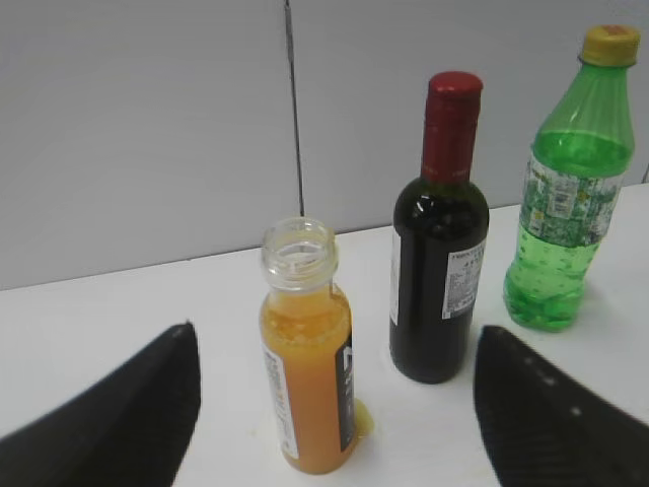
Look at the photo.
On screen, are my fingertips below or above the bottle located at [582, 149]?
Below.
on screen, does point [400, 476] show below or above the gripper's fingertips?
Below.
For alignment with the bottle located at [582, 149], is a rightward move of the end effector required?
Yes.
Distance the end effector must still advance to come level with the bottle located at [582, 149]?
21.7 centimetres.
